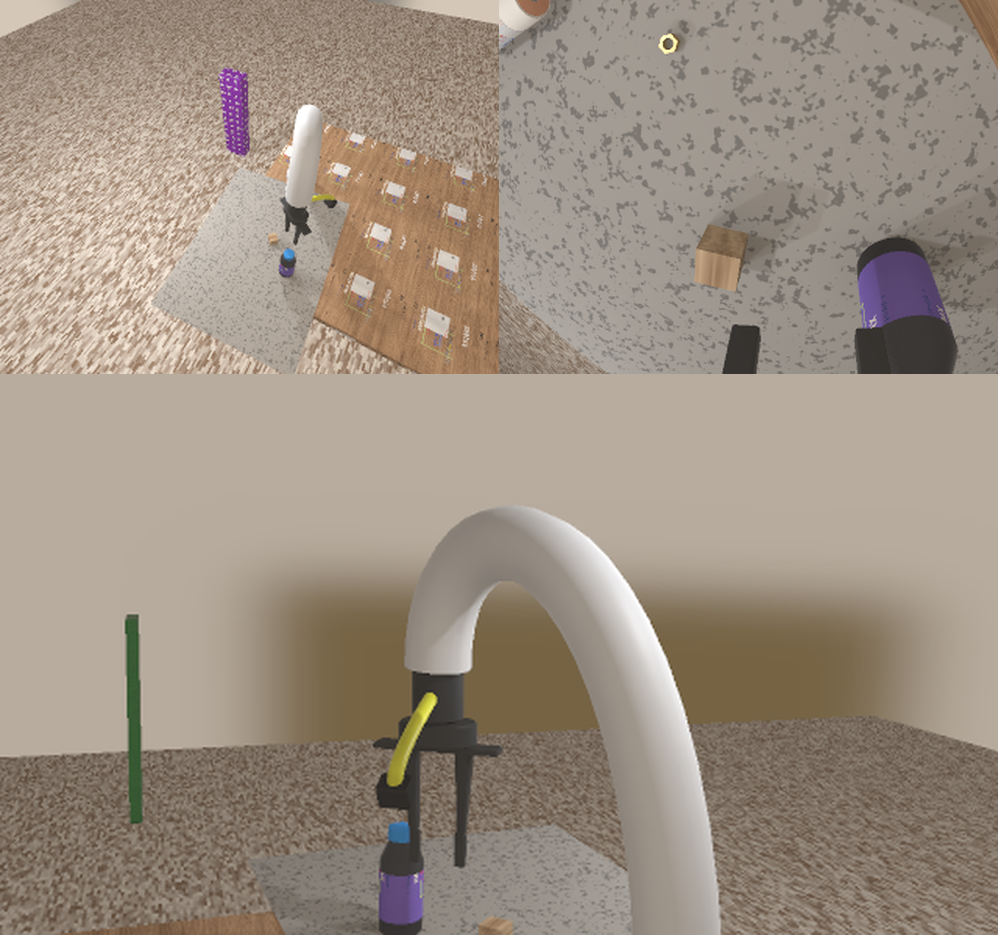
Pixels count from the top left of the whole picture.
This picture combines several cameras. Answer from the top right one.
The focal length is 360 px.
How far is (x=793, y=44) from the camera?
0.175m

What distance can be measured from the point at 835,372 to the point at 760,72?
0.253m

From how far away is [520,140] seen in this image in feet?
0.773

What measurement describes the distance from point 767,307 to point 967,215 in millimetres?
155

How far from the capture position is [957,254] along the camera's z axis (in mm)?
211

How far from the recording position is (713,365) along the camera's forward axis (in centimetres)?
30.7

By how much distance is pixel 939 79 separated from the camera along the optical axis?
16.7 centimetres

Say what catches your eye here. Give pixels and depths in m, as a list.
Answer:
- nut [675,43]: 0.181 m
- cube [720,258]: 0.210 m
- bottle [910,330]: 0.147 m
- battery [505,15]: 0.163 m

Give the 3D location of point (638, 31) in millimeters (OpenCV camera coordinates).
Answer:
(-64, -85, 187)

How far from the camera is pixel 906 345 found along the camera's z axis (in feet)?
0.469

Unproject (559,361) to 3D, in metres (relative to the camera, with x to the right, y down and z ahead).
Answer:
(-1.315, 1.125, 2.045)

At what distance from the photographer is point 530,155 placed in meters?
0.239

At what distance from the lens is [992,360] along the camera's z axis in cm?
25.5
